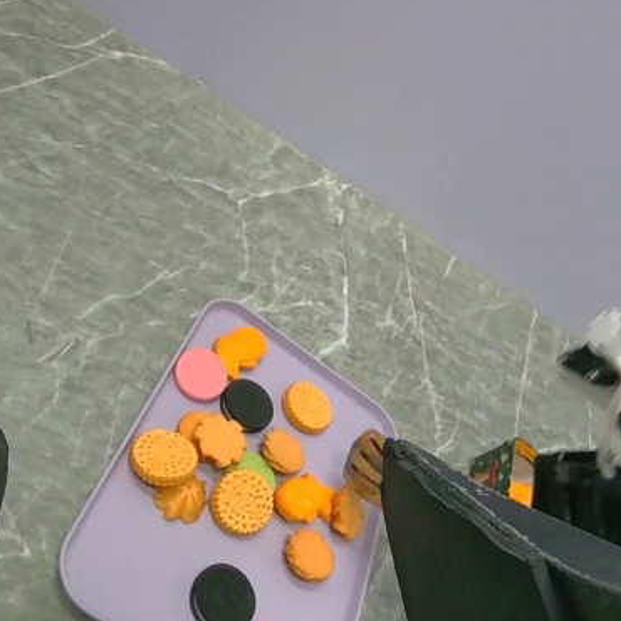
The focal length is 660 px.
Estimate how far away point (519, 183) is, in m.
0.778
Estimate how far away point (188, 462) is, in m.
0.470
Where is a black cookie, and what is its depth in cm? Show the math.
Pixel: (244, 401)
Opposite edges: (227, 388), (271, 422)
Span in pixels = sqrt((271 - 227)^2 + (422 - 388)^2) = 56 px
True span: about 4.5 cm
Depth = focal length * true span / span in pixels = 660 * 4.5 / 56 = 53.0 cm
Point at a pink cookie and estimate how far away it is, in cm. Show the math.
Pixel: (198, 368)
Opposite edges: (175, 375), (227, 375)
Span in pixels = 227 - 175 = 52 px
True span: about 4.4 cm
Depth = focal length * true span / span in pixels = 660 * 4.4 / 52 = 55.8 cm
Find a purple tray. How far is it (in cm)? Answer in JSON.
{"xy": [131, 564], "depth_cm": 43.6}
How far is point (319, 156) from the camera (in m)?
0.811
